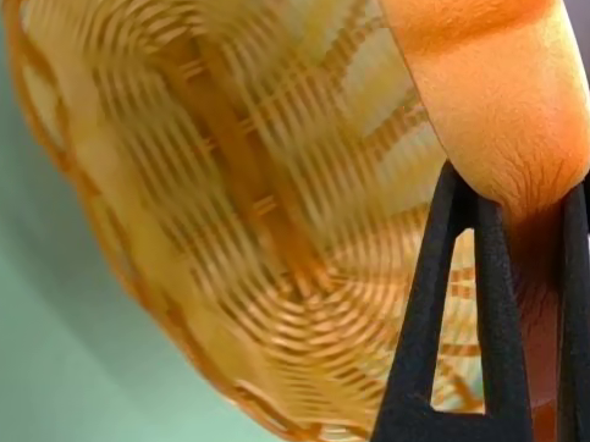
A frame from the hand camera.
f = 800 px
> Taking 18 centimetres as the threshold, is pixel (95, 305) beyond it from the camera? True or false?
True
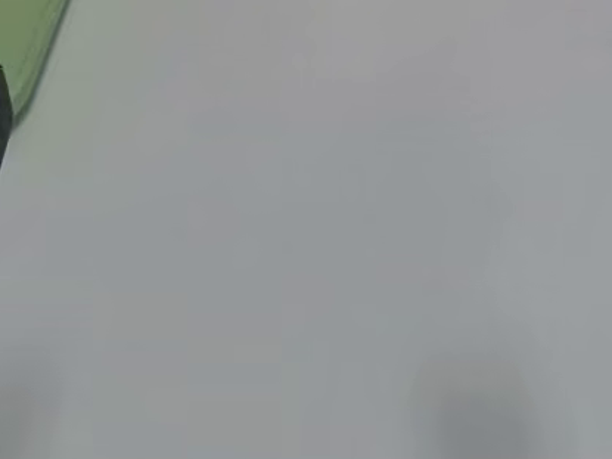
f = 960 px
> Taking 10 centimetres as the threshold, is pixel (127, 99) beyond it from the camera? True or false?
True
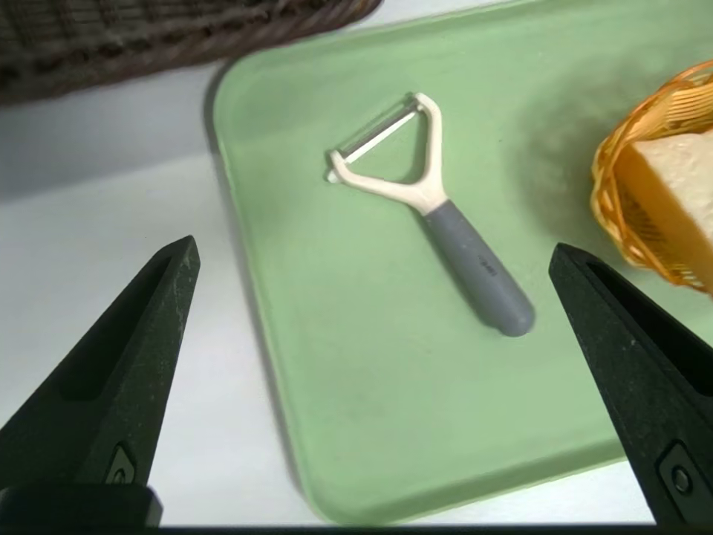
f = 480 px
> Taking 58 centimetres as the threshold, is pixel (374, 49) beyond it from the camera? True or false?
False
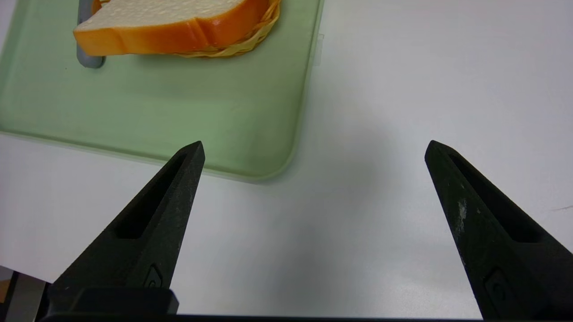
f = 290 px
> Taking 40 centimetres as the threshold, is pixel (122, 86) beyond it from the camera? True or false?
False
